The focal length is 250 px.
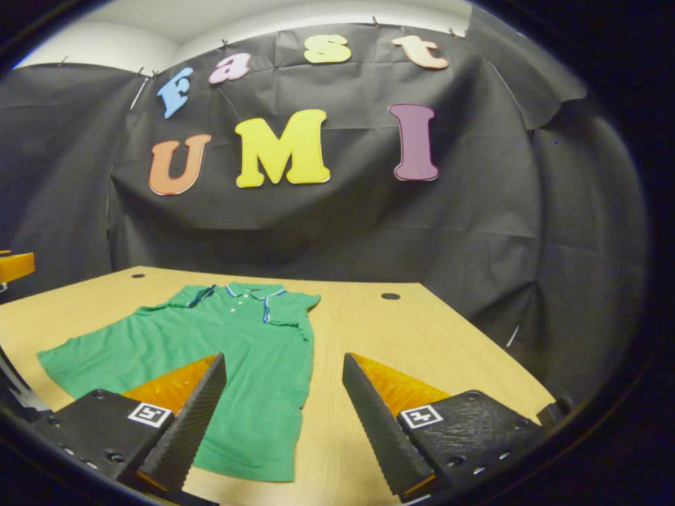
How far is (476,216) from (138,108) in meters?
1.670

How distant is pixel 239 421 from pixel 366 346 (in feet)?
0.864

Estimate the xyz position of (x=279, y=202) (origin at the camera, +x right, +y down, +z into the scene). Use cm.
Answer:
(-18.7, -18.9, 75.3)

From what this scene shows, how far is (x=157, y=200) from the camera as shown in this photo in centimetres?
74.9

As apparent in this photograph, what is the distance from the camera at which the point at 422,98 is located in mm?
641

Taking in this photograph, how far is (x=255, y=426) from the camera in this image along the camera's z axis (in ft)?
0.633

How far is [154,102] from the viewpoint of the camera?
725 mm

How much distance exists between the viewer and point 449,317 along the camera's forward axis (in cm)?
51.3

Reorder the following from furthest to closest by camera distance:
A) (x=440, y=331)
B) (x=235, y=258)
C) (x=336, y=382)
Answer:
(x=235, y=258) > (x=440, y=331) > (x=336, y=382)

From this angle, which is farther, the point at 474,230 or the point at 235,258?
the point at 235,258

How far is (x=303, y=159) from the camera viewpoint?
0.729 meters

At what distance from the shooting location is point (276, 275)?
817mm

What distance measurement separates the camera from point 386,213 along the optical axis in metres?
0.754

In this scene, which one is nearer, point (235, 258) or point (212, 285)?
point (212, 285)

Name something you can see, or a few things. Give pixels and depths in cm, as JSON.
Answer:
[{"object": "shirt", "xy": [233, 337], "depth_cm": 38.4}]

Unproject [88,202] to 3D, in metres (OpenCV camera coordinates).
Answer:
(-1.099, -0.275, 0.612)

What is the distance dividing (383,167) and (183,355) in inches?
29.79

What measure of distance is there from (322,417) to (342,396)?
0.162 ft
